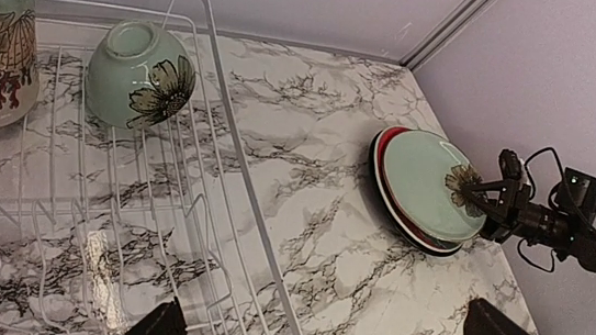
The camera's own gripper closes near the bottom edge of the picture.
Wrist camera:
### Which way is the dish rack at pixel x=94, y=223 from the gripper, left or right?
Left

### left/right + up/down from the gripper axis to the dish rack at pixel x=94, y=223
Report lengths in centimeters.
20.5 cm left and 10.8 cm down

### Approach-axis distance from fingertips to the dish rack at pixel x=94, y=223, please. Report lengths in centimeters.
16.4 cm

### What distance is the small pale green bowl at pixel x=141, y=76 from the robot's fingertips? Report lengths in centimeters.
28.4 cm

